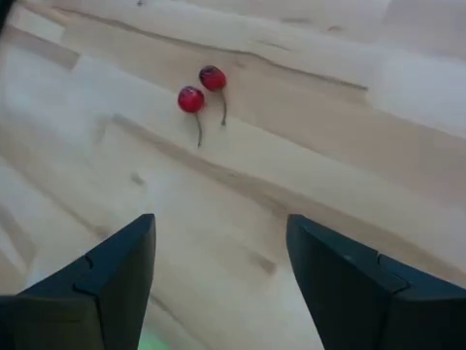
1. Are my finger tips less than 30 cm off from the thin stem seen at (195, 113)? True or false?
True.
